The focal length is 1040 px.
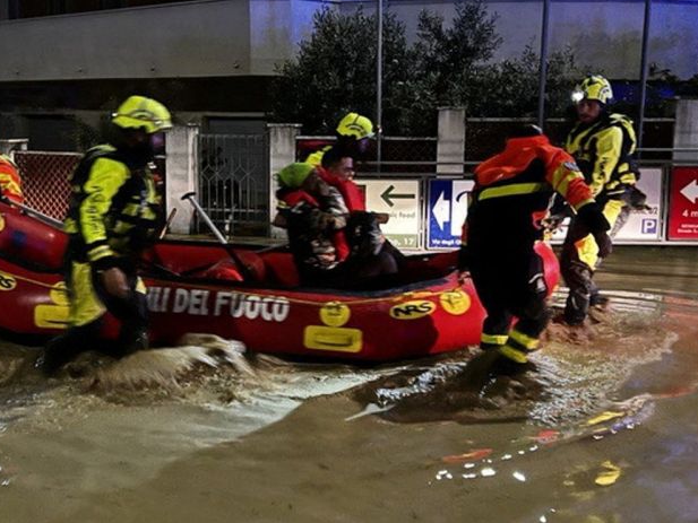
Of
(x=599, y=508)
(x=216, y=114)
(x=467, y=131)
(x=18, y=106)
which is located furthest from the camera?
(x=18, y=106)

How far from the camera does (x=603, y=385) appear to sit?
6.44 meters

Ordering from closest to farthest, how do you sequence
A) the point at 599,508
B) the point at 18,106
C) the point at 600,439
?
the point at 599,508, the point at 600,439, the point at 18,106

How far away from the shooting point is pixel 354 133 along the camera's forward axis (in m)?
7.23

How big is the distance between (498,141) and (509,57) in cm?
354

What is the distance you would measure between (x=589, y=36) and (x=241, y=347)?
1195 cm

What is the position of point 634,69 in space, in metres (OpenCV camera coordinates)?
(4.53, -3.06, 16.87)

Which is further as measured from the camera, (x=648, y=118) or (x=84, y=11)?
(x=84, y=11)

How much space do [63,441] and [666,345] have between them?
4398 mm

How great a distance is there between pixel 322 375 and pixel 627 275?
16.8 feet

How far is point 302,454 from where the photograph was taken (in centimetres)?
516

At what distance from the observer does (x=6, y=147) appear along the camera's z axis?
14.7 meters

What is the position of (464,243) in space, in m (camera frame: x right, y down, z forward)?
(0.72, -0.11, 6.53)

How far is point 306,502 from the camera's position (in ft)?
15.0

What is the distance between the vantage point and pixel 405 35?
16934 mm

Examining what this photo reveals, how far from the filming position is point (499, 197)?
6.16 m

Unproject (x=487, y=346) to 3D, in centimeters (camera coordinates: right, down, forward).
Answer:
(83, 51, 635)

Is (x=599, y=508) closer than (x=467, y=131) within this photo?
Yes

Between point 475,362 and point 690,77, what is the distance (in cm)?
1227

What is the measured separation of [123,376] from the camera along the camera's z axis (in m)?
6.06

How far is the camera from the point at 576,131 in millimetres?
8042

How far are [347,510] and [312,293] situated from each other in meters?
2.27

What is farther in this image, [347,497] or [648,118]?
[648,118]
